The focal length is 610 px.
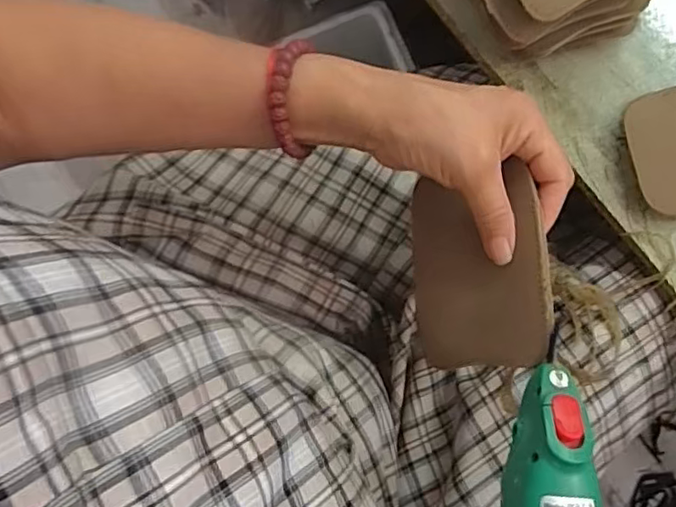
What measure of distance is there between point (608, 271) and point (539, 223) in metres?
0.112

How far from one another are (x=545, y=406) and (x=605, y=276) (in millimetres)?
154

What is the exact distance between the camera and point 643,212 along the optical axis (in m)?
0.364

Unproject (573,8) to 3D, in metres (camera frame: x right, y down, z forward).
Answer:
(0.134, -0.139, 0.327)

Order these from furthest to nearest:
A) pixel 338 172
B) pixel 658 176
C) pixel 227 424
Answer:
pixel 338 172 → pixel 658 176 → pixel 227 424

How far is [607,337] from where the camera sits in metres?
0.362

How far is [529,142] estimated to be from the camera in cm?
30.0

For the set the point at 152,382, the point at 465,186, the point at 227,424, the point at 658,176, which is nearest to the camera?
the point at 152,382

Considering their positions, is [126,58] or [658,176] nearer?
[126,58]

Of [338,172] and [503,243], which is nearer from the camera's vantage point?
[503,243]

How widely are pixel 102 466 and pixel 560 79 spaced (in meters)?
0.344

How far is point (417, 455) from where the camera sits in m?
0.389

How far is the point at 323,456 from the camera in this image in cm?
27.0

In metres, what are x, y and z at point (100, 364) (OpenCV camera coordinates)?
(-0.070, 0.035, 0.206)

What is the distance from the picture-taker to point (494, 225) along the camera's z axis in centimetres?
30.8

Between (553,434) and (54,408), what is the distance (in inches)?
7.42

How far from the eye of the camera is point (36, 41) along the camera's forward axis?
32.0 cm

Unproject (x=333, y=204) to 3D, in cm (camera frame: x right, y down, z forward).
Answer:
(0.0, -3.4, 43.9)

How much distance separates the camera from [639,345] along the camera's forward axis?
36.2cm

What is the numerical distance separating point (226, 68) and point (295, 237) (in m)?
0.154

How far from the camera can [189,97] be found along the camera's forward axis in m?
0.316

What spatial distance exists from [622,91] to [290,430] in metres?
0.304
